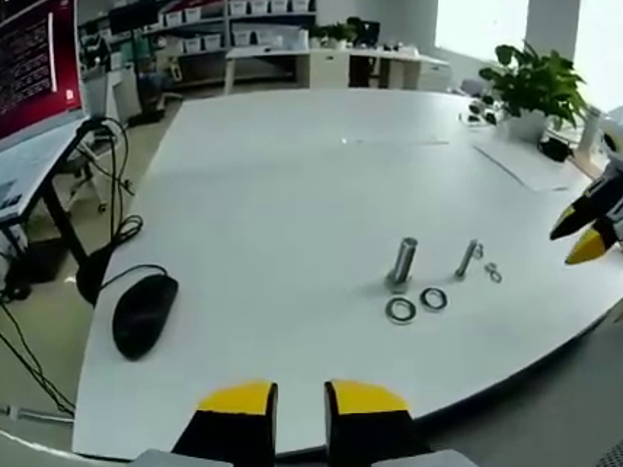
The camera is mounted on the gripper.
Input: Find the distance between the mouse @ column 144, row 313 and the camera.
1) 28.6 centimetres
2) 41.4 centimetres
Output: 1) 28.6 centimetres
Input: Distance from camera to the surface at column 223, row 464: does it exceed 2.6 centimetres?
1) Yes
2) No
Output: 1) Yes
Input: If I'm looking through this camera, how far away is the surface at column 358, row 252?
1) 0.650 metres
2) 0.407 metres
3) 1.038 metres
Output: 2) 0.407 metres
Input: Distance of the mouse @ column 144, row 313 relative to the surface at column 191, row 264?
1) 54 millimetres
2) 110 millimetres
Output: 2) 110 millimetres
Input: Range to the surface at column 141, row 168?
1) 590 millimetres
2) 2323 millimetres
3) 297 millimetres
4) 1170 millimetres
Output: 2) 2323 millimetres
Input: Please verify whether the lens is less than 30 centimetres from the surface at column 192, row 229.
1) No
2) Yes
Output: 1) No
